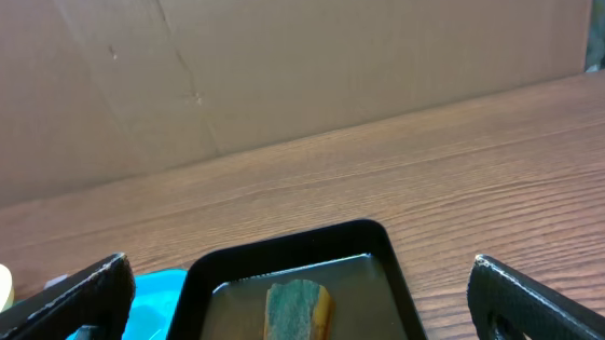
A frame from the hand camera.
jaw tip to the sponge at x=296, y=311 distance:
199 millimetres.
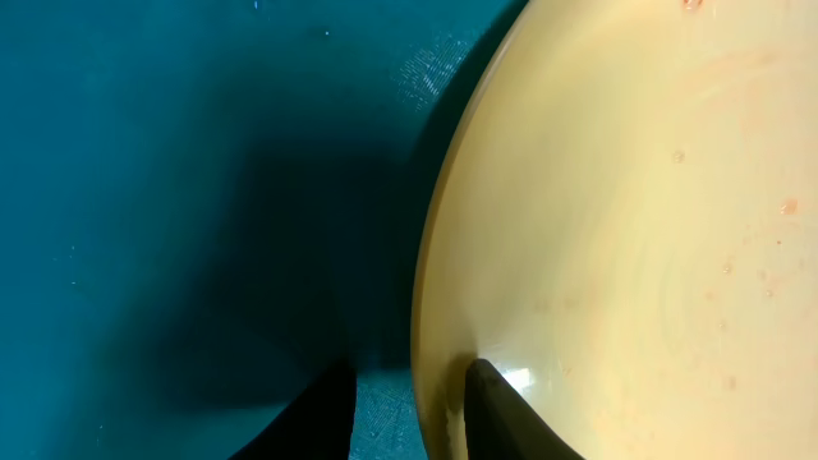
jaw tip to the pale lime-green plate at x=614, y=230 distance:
59 millimetres.
